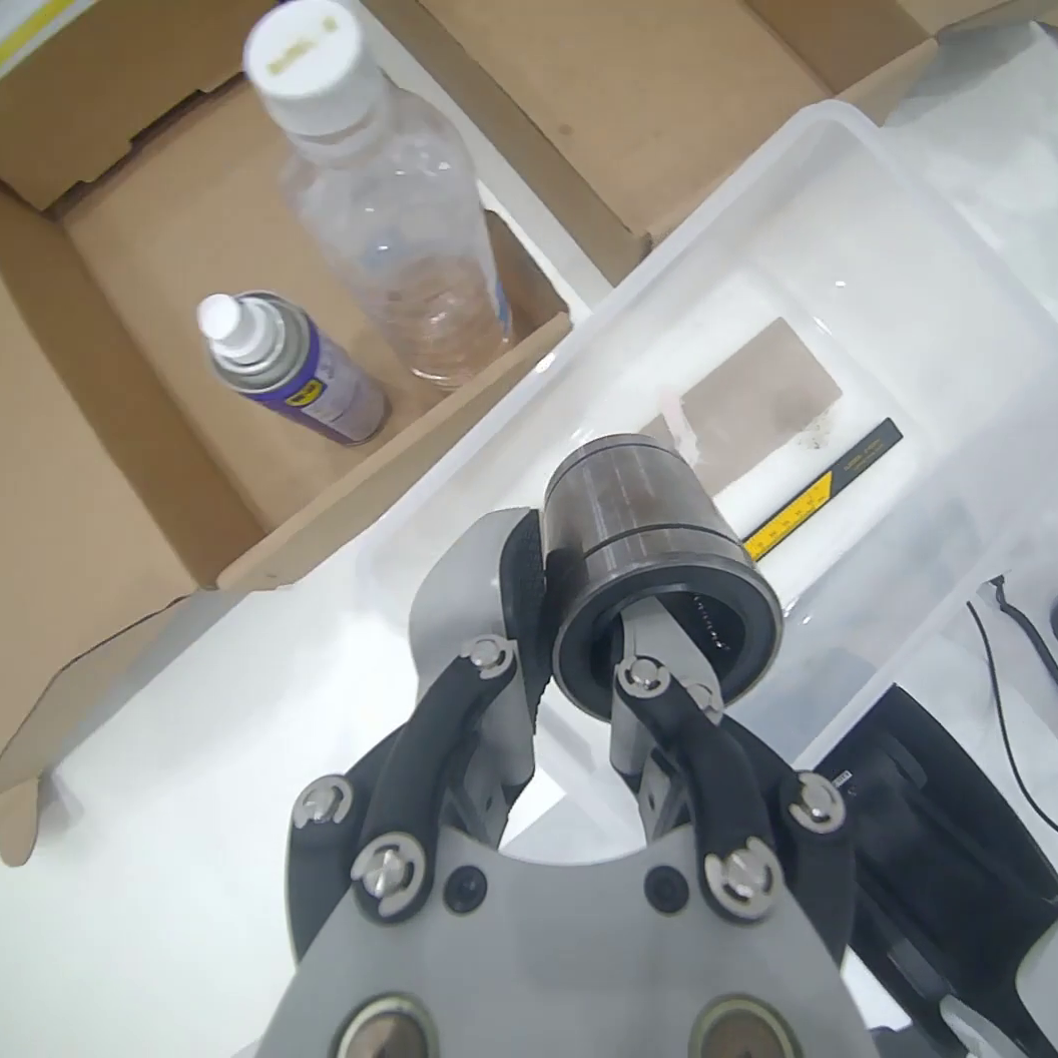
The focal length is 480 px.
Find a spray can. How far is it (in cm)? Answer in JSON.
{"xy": [266, 347], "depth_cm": 18.1}
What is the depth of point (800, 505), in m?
0.283
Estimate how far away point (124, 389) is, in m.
0.250
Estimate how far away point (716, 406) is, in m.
0.288
